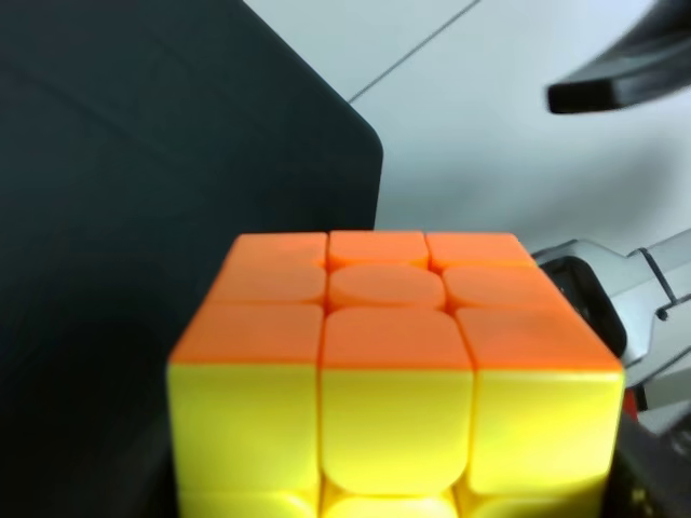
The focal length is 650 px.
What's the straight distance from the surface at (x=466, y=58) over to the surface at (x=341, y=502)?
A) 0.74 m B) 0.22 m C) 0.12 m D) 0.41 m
D
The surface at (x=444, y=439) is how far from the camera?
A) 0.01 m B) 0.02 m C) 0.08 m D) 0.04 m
C
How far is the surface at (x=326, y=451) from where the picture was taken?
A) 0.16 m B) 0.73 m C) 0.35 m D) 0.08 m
D
